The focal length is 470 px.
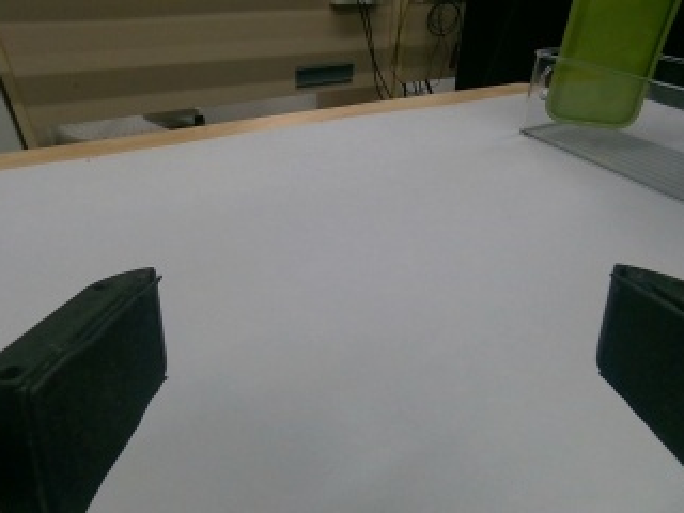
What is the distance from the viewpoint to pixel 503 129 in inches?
17.85

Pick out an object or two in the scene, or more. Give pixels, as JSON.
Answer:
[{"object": "hanging case", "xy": [610, 58]}]

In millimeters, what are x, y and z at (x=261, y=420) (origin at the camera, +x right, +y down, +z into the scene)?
(-30, 62, 175)

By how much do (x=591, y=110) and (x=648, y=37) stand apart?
3.13 inches

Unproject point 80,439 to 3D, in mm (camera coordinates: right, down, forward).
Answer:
(-37, 26, 64)

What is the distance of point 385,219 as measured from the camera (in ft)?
1.00

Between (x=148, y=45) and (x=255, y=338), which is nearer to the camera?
(x=255, y=338)

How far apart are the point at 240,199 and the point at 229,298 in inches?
4.12

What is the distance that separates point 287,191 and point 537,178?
0.19 metres

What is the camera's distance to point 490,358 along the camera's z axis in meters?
0.20

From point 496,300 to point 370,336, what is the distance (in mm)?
72

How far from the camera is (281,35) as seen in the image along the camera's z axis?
1.41m

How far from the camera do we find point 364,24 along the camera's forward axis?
1497mm

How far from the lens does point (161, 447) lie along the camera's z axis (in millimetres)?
163

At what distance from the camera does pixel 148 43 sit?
1252 millimetres

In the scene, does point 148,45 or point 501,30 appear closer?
point 148,45

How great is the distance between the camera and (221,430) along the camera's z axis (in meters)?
0.17

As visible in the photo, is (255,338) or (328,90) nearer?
(255,338)
